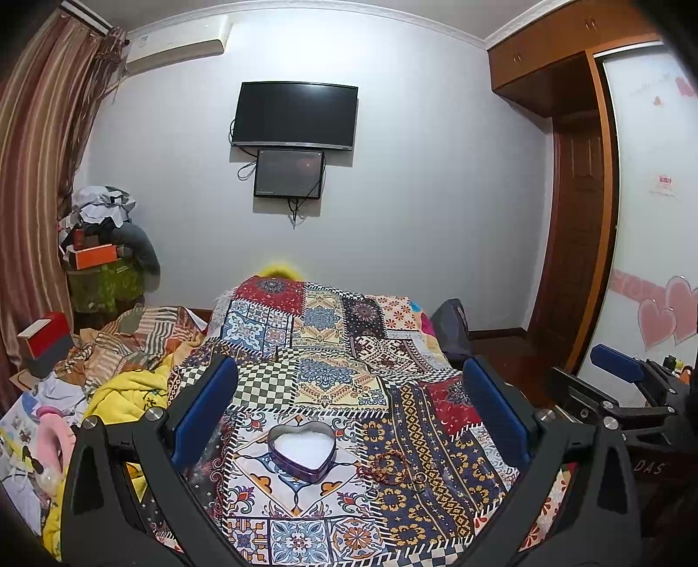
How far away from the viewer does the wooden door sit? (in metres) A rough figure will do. 1.5
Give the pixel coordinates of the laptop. not in this picture
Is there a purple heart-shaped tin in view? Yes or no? yes
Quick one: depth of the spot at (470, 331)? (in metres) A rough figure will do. 2.0
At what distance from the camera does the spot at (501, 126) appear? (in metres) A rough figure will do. 1.6
